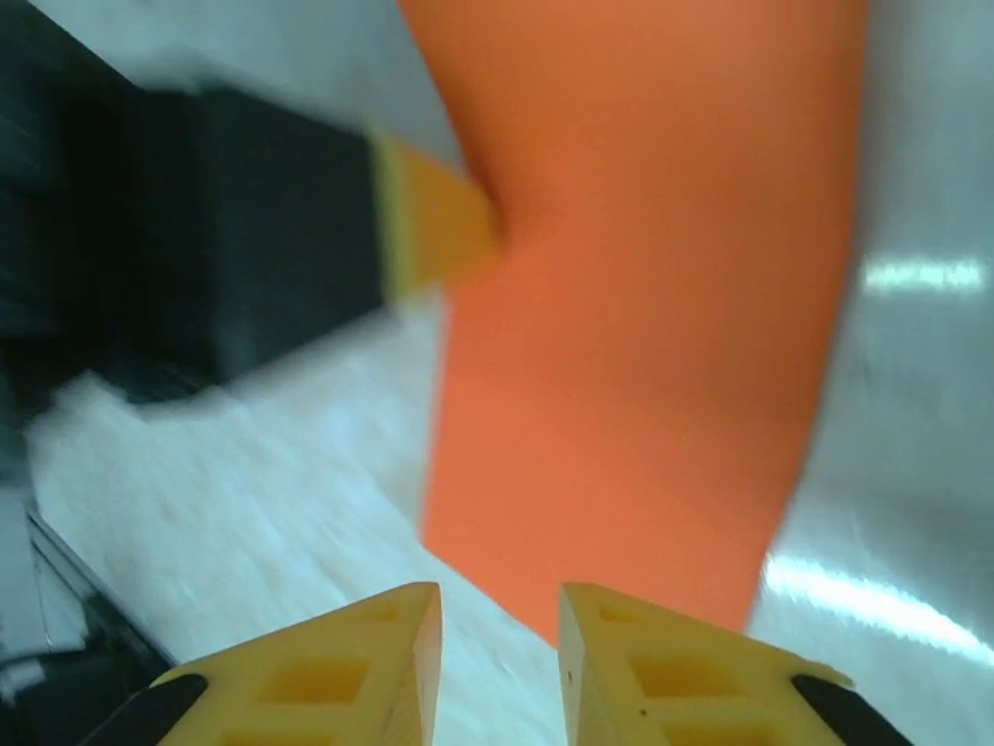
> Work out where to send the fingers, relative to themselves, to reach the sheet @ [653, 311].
Right 0.032 m, up 0.030 m and forward 0.052 m.
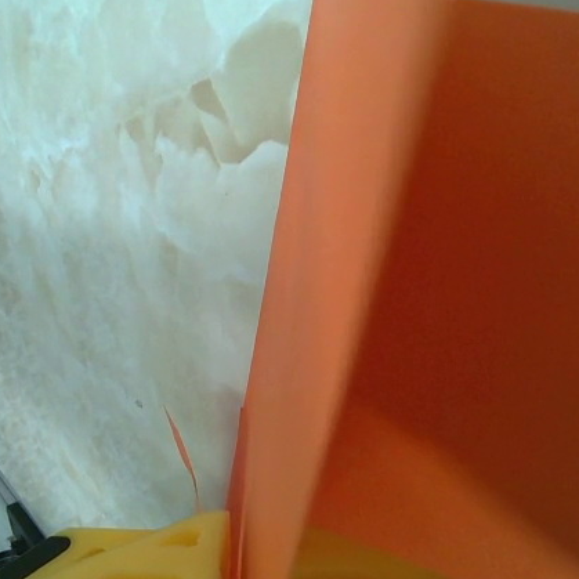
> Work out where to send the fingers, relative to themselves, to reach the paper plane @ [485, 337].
Right 0.038 m, up 0.035 m and forward 0.007 m.
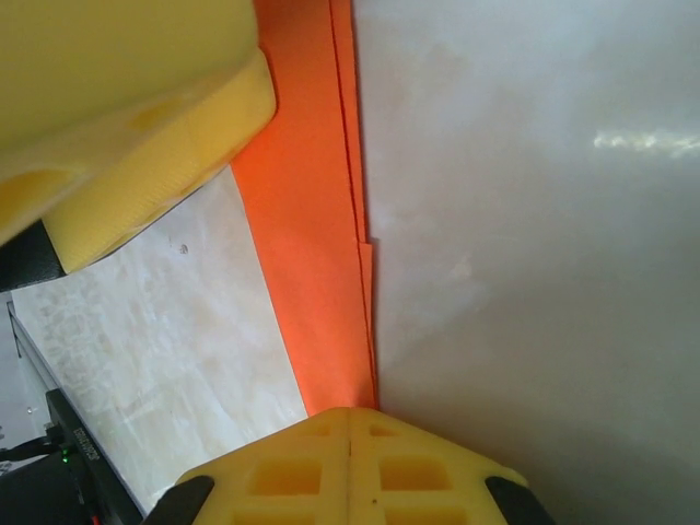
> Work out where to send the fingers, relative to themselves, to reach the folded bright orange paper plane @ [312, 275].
Left 0.009 m, up 0.030 m and forward 0.015 m.
